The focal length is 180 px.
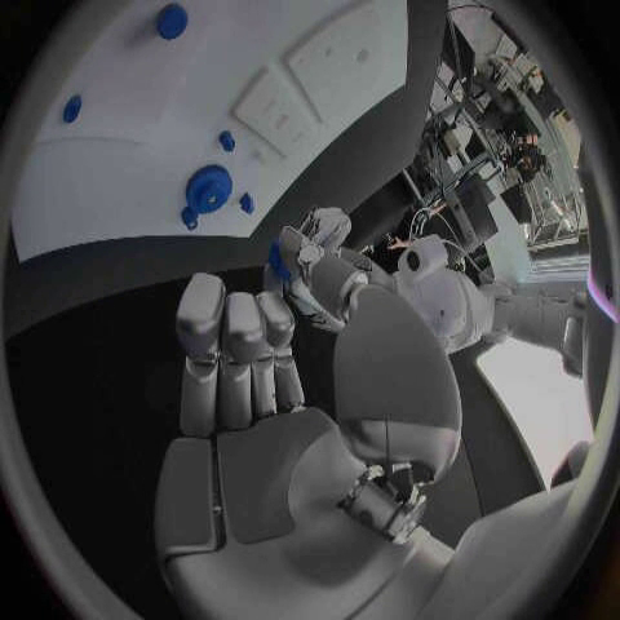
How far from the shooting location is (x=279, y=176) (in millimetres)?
255

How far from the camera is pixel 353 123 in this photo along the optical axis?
22.1 cm

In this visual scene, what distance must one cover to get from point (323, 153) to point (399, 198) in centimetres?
125.2

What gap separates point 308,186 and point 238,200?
6.29 inches

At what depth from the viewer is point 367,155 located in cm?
33.6

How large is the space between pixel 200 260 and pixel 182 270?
0.136 feet

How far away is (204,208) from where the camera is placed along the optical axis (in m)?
0.186

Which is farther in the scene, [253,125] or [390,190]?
[390,190]

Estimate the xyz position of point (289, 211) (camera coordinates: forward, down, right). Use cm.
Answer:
(38.3, -18.3, -3.6)

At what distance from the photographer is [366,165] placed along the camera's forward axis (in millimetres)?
377

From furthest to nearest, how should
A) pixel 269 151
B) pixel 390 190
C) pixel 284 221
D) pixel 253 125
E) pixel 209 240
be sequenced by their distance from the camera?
1. pixel 390 190
2. pixel 284 221
3. pixel 209 240
4. pixel 269 151
5. pixel 253 125

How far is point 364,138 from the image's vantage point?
27.2 centimetres

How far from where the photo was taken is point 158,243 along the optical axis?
0.637 feet

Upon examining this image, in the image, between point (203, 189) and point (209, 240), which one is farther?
point (209, 240)

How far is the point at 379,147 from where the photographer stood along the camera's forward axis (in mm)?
324

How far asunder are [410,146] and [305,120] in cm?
41.4

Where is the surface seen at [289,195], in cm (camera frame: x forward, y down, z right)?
(32.7, -18.5, -3.1)
